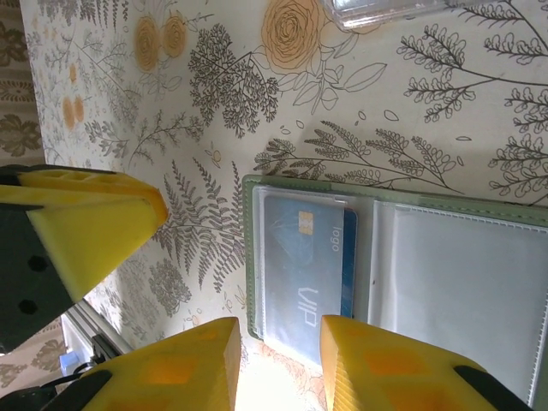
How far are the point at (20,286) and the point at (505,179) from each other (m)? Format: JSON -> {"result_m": 0.169}
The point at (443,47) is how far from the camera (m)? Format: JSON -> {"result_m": 0.119}
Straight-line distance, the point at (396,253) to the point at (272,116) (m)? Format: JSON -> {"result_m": 0.095}
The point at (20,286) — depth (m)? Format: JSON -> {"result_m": 0.112}
